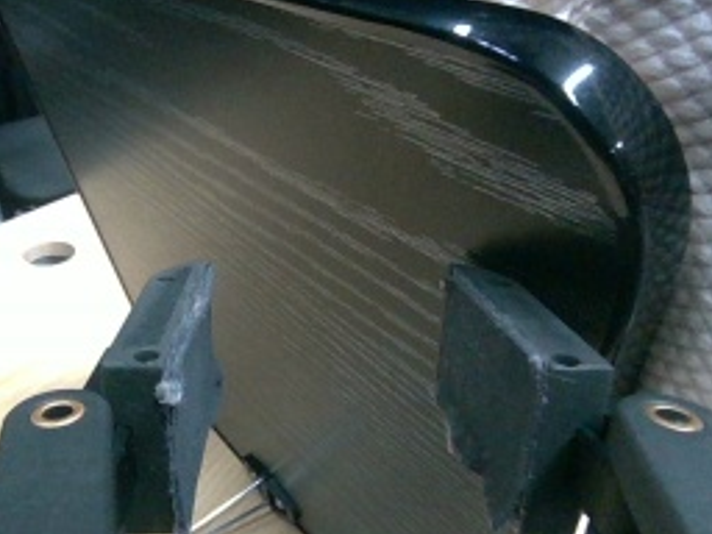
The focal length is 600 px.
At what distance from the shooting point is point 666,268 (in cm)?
9.6

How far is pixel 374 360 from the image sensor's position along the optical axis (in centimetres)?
17.6

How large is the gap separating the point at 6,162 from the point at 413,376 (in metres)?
1.126

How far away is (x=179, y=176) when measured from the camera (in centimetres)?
21.5

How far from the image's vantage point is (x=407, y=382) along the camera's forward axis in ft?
0.546

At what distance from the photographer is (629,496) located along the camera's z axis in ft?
0.219

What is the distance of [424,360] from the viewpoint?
151mm

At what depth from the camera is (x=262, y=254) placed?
0.197 m

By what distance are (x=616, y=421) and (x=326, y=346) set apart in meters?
0.128

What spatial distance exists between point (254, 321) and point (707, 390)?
0.157 metres

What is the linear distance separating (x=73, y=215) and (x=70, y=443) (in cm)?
61.6

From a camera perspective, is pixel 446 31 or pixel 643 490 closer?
pixel 643 490

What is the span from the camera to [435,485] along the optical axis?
0.182 meters

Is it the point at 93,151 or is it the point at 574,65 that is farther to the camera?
the point at 93,151

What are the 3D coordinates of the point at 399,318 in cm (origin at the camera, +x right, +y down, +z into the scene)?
(1.0, 1.3, 15.1)

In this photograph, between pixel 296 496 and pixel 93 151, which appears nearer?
pixel 93 151

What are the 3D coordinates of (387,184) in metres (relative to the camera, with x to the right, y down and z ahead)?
(0.006, -0.016, 0.118)
